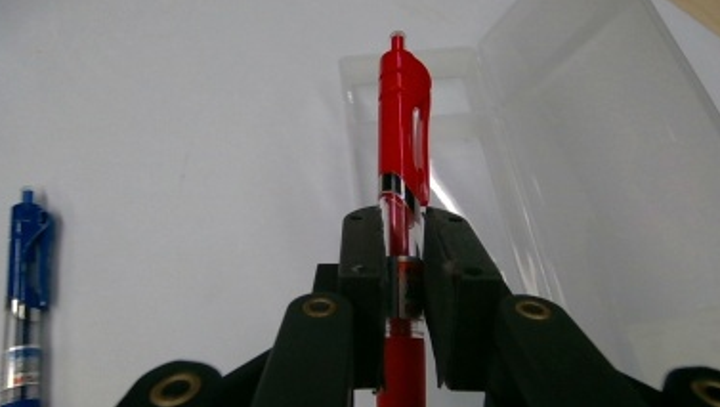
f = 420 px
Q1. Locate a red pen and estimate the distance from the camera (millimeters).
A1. (x=402, y=140), 102 mm

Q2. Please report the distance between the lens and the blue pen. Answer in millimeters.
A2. About 169 mm.

